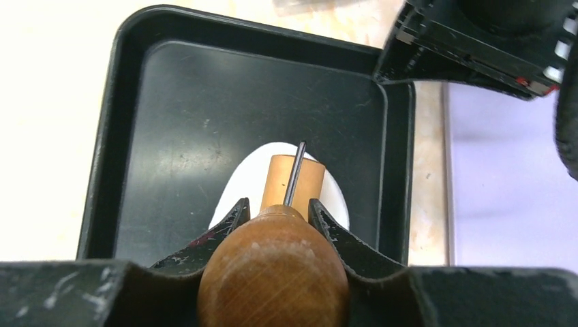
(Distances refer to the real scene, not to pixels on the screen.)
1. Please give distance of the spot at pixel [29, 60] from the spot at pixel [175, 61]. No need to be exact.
In the real scene, the spot at pixel [29, 60] and the spot at pixel [175, 61] are separated by 103 mm, point to point.
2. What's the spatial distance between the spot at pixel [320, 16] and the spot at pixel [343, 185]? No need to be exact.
The distance from the spot at pixel [320, 16] to the spot at pixel [343, 185] is 155 mm.
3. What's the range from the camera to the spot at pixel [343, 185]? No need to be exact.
The spot at pixel [343, 185] sits 257 mm from the camera.
